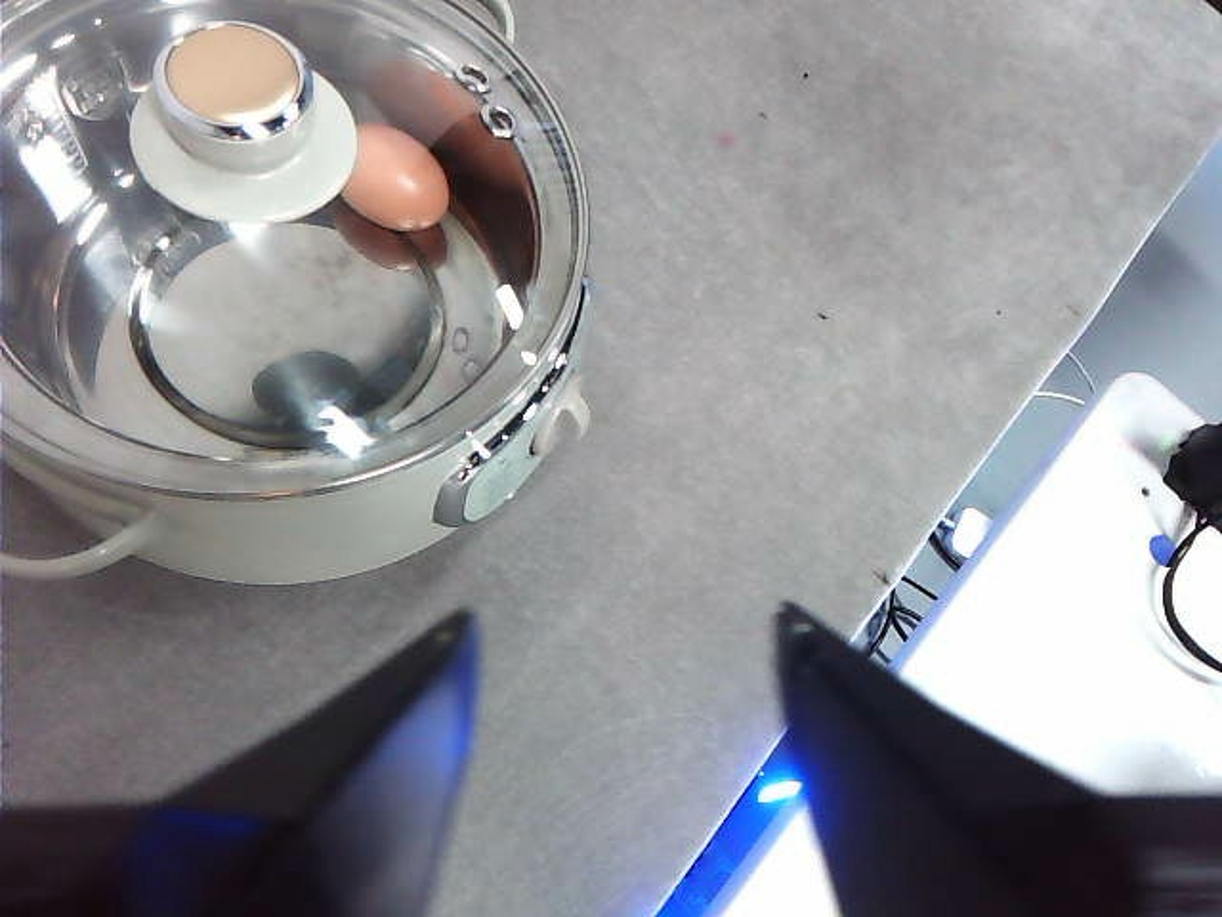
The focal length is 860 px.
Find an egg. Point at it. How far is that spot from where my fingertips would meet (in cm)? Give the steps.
Where the fingertips would meet: at (624, 634), depth ≈ 13.3 cm
Egg: at (396, 178), depth ≈ 40.0 cm
Forward = object depth - fingertip depth = 40.0 - 13.3 = 26.7 cm
Right of the fingertips ≈ -10.5 cm
Down from the fingertips ≈ -15.6 cm
Distance = sqrt(forward^2 + right^2 + down^2) = sqrt(26.7^2 + (-10.5)^2 + (-15.6)^2) = 32.7 cm
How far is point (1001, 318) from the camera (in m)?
0.556
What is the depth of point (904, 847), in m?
0.087
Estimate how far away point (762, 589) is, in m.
0.457
